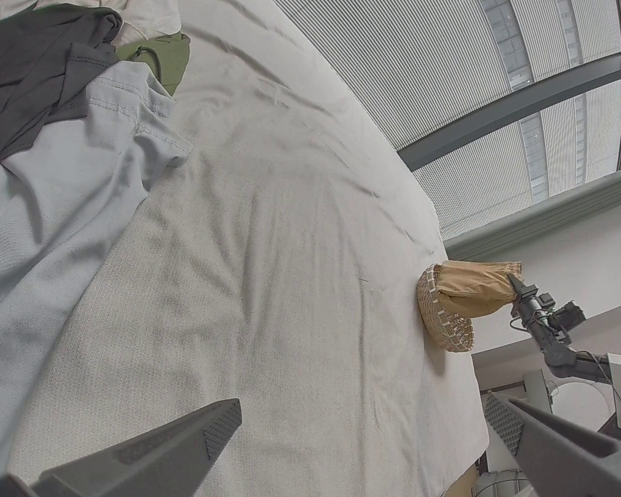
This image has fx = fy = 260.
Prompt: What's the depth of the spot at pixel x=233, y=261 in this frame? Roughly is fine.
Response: 29 cm.

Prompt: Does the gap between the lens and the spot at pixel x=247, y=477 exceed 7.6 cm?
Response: Yes.

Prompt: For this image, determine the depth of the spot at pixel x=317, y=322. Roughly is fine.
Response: 35 cm.

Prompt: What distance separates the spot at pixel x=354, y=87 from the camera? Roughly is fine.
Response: 118 cm.

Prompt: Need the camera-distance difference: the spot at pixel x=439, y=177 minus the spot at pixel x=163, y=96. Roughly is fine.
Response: 119 cm.

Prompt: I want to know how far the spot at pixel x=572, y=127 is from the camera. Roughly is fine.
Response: 98 cm.

